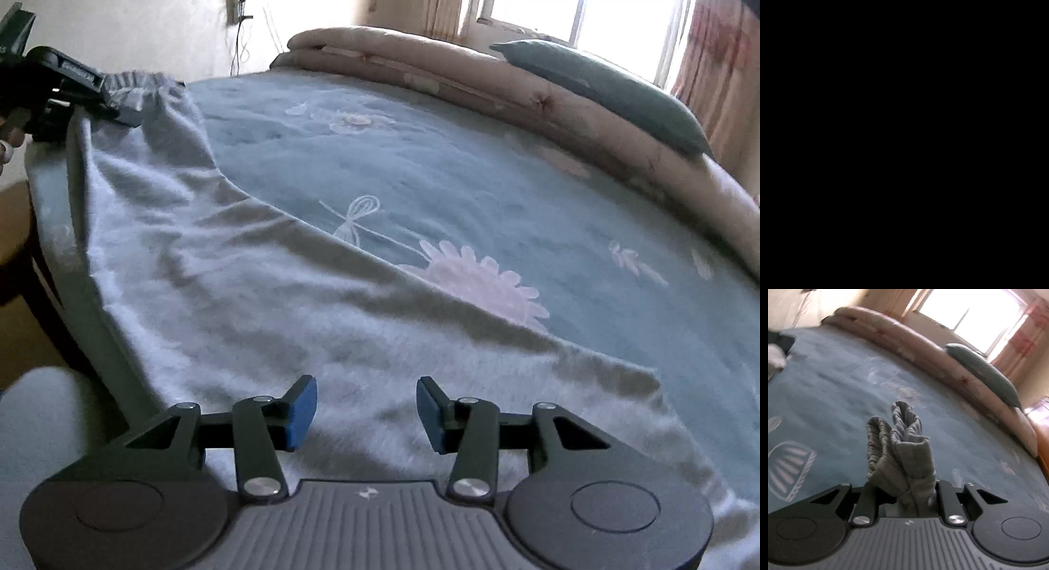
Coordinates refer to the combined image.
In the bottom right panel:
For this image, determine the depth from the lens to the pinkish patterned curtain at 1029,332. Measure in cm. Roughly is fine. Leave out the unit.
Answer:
157
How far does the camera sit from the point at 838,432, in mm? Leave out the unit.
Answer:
296
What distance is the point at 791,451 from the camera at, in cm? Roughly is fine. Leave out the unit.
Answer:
21
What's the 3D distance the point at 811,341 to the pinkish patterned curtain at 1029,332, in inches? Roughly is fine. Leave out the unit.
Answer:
106
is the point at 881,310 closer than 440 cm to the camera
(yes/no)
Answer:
Yes.
